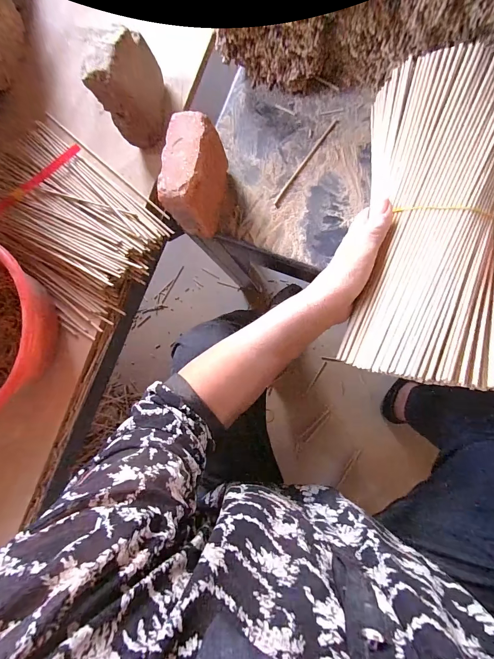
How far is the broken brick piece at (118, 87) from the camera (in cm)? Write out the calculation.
Edges: (91, 31), (162, 139)
Real size ≈ 18.4 cm
Size in pixels = √((162 - 91)² + (139 - 31)²) = 129 px
Focal length ≈ 310 px
Depth = focal length · real size / size in pixels = 310 · 18.4 / 129 = 44.2 cm
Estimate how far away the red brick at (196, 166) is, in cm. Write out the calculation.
Edges: (203, 113), (186, 232)
Real size ≈ 16.6 cm
Size in pixels = √((203 - 186)² + (232 - 113)²) = 120 px
Depth = focal length · real size / size in pixels = 310 · 16.6 / 120 = 42.9 cm
